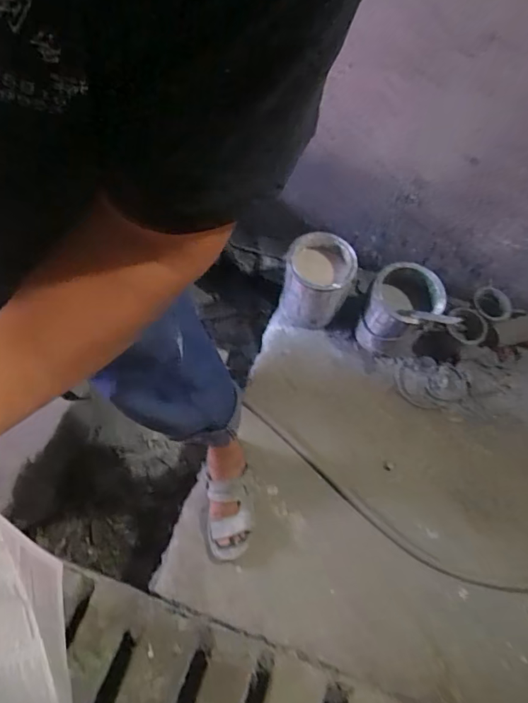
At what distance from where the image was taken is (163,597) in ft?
3.38

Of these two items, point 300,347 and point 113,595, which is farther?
point 300,347

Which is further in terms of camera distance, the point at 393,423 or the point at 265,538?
the point at 393,423

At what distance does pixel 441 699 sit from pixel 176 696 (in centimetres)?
56.0

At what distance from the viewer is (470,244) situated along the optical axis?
1.20 metres

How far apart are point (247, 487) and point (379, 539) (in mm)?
354

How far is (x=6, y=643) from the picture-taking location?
17.84 inches

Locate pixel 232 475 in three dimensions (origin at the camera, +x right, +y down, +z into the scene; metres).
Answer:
(-0.072, 0.284, 1.061)

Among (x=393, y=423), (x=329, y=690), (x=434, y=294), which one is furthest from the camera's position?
(x=393, y=423)

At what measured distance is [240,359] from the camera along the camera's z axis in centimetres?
156.3

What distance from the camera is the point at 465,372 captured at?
133.7cm

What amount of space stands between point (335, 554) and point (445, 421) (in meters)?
0.49

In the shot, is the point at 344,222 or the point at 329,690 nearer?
the point at 329,690

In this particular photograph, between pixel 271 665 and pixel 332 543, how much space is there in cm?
29.2

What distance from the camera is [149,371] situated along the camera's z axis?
24.02 inches

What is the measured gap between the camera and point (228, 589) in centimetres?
102.9

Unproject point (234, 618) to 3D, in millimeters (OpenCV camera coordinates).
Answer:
(-64, 581, 1010)

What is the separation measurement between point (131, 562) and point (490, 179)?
1324mm

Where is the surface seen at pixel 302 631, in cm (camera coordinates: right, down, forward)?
(8.4, 61.3, 101.5)

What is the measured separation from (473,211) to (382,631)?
995mm

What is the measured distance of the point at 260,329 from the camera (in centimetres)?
152.1

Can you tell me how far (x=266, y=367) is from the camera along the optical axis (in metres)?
1.27

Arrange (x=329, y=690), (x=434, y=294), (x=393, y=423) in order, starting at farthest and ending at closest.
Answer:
(x=393, y=423) > (x=434, y=294) > (x=329, y=690)
